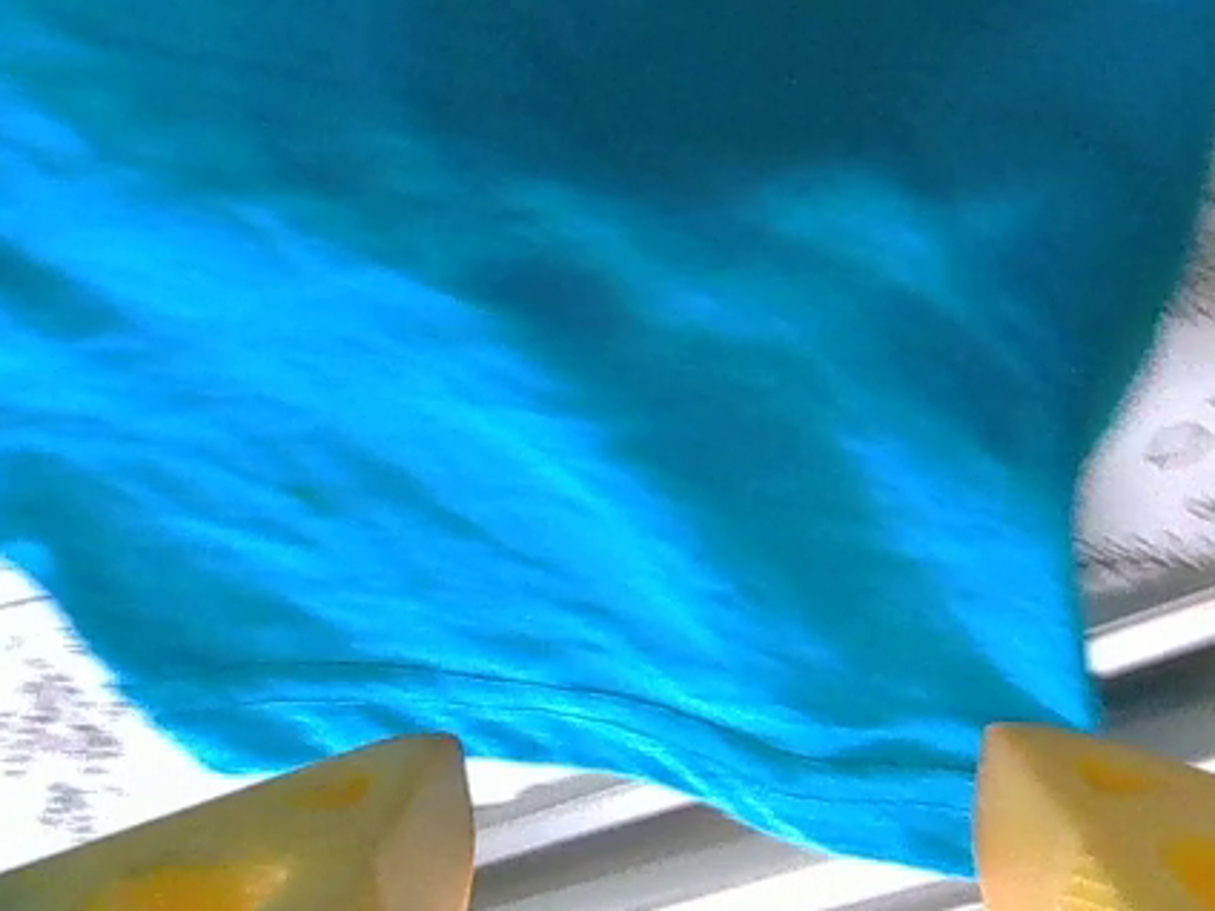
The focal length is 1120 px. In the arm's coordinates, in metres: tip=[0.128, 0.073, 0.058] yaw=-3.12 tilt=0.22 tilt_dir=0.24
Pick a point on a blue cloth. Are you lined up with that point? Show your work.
Blue cloth: pixel (497, 190)
Where the gripper would land: (800, 492)
Gap right in the picture: about -0.033 m
Gap up in the picture: about 0.036 m
Picture right, in the arm's axes = (cos(yaw), sin(yaw)) = (cos(-3.12), sin(-3.12)) = (-1.000, -0.022)
Picture up, in the arm's axes = (-sin(yaw), cos(yaw)) = (0.022, -1.000)
Move = gap right * picture right + gap up * picture up = -0.033 * (-1.000, -0.022) + 0.036 * (0.022, -1.000) = (0.034, -0.035) m
Goal = tip + move = (0.128, 0.073) + (0.034, -0.035) = (0.162, 0.038) m
Distance to move = sqrt(0.034^2 + (-0.035)^2) = 0.049 m
Lined up (within 0.02 m)? 0.049 >= 0.02, so no
